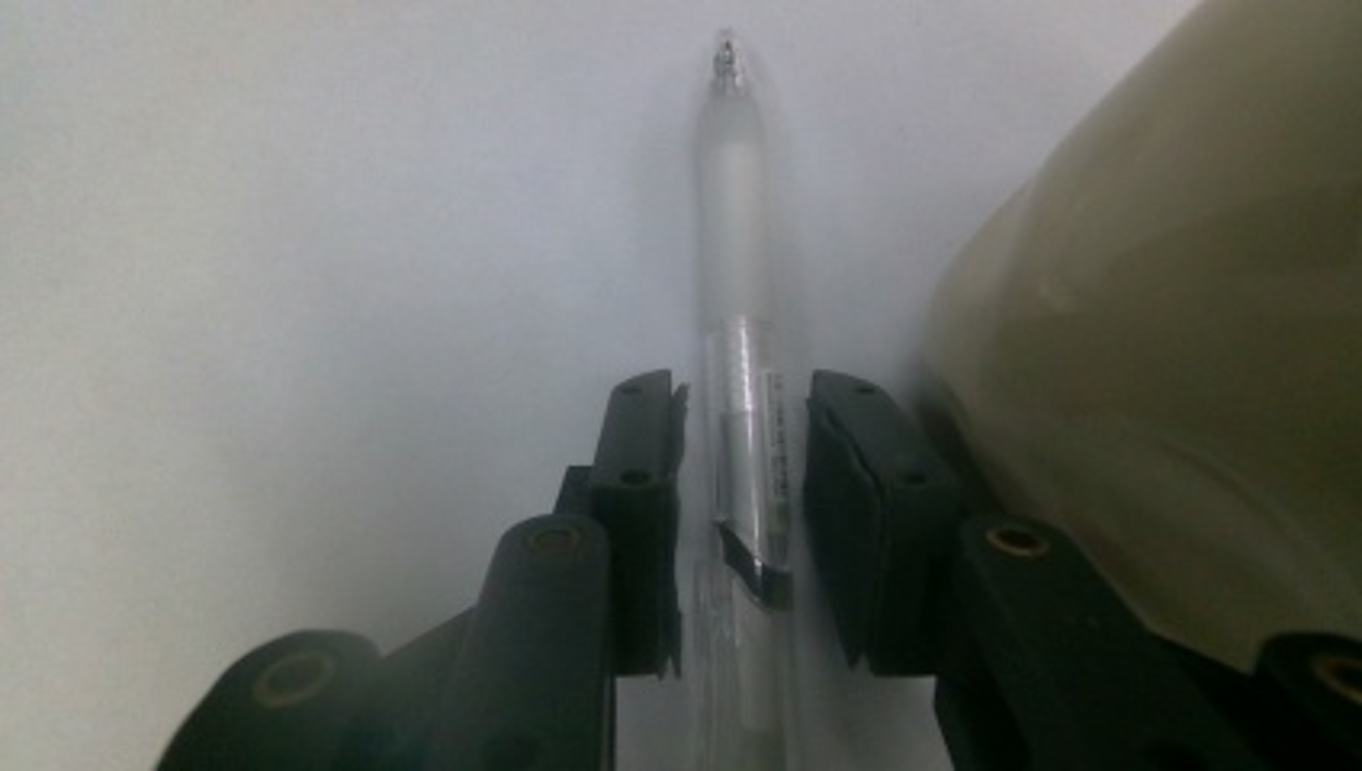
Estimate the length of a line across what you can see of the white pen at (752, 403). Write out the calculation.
Physical span ≈ 1.1 cm
Endpoints: (708, 403), (778, 403)
Span in the image = 778 - 708 = 70 px
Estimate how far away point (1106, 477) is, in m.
0.066
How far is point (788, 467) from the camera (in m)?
0.100
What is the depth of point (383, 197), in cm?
12.1
